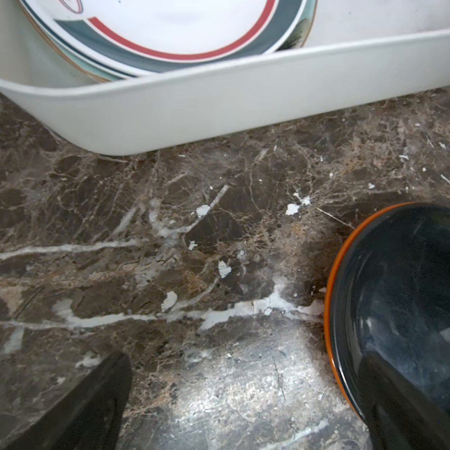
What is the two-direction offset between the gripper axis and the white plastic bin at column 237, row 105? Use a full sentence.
The in-plane displacement from the gripper axis to the white plastic bin at column 237, row 105 amounts to 0.1 cm left and 8.0 cm up.

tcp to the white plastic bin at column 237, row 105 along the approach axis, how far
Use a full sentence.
Projected onto the approach axis, the distance from the fingertips to the white plastic bin at column 237, row 105 comes to 8.5 cm.

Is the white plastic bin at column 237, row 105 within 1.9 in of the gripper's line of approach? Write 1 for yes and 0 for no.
0

